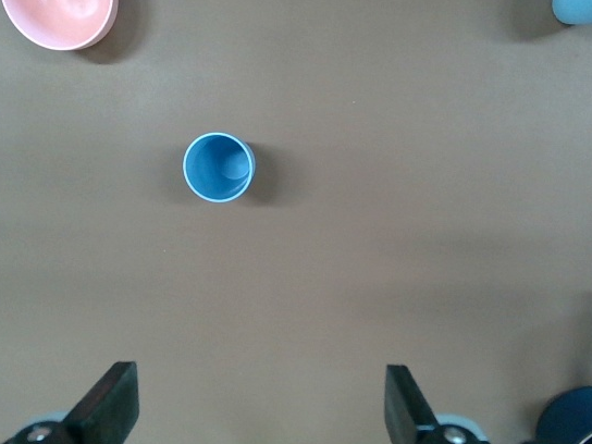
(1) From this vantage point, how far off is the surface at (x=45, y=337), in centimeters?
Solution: approx. 64.4 cm
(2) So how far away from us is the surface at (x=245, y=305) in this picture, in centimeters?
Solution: approx. 62.3 cm
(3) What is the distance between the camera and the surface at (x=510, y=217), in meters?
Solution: approx. 0.583 m
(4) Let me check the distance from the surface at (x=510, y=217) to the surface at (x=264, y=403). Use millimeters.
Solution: approx. 458 mm
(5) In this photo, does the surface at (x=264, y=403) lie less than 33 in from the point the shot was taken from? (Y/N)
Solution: Y
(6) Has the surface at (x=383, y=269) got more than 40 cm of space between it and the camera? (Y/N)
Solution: Y
